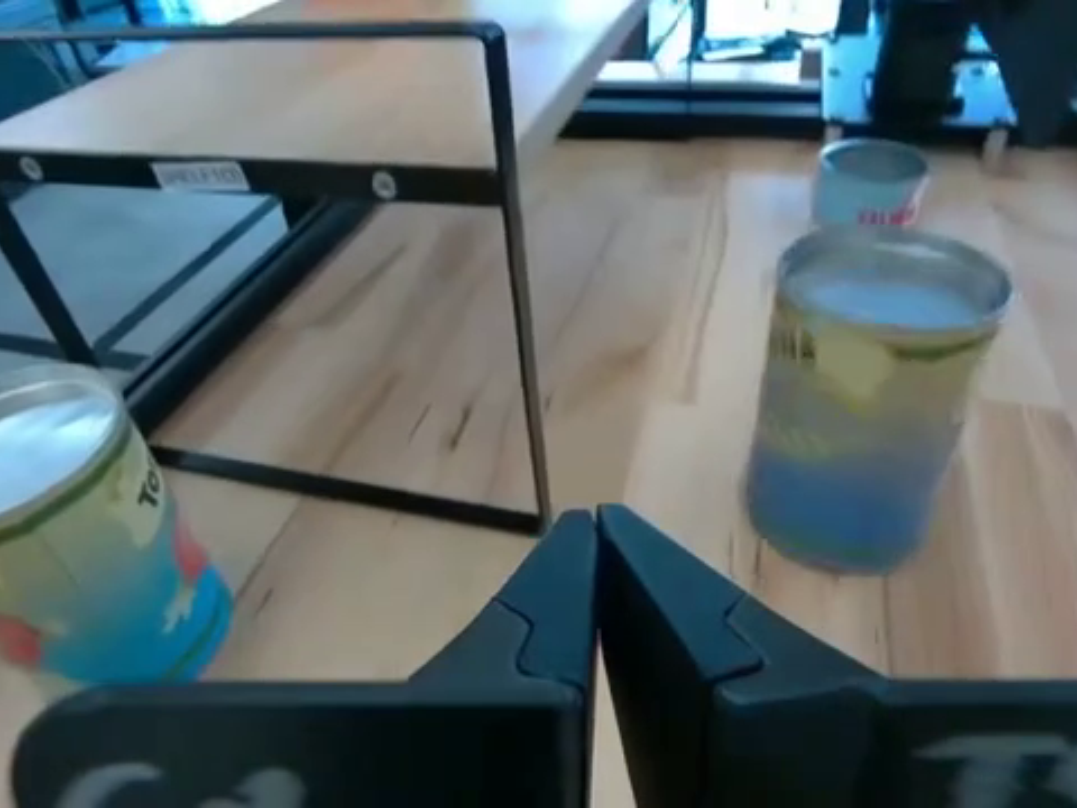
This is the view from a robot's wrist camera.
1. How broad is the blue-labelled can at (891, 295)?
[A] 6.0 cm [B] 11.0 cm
A
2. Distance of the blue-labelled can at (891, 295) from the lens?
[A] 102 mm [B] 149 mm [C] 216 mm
C
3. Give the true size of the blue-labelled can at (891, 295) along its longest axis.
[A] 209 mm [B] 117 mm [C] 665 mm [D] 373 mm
B
